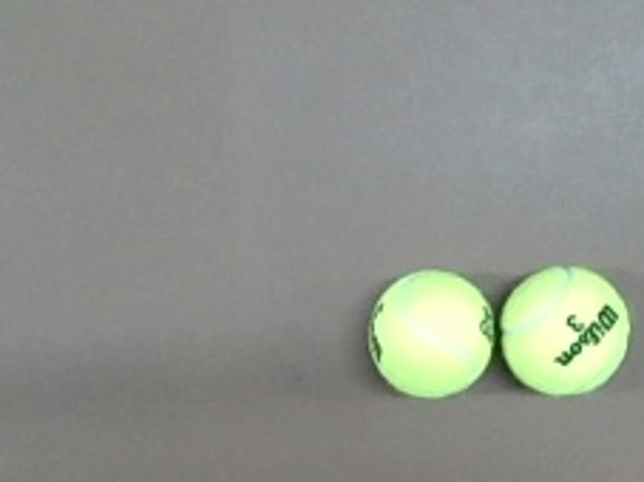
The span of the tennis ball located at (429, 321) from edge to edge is 2.6 in.
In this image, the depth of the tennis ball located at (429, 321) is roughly 22.1 in.
